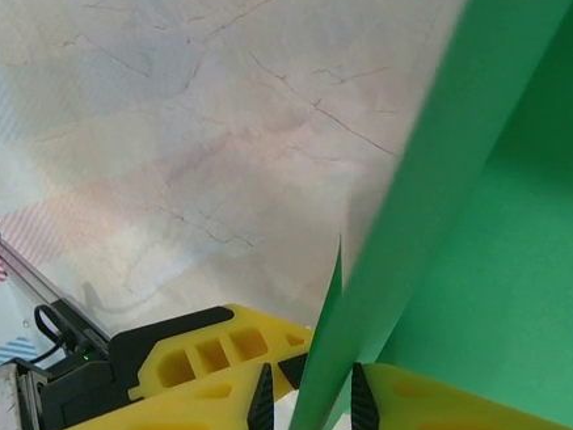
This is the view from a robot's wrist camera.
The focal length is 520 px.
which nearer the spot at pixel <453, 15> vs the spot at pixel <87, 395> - The spot at pixel <453, 15>
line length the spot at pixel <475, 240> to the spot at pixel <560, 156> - 3 centimetres
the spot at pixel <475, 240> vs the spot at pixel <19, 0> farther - The spot at pixel <19, 0>
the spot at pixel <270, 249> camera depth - 20 centimetres
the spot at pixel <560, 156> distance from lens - 10 centimetres
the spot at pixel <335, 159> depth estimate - 16 centimetres
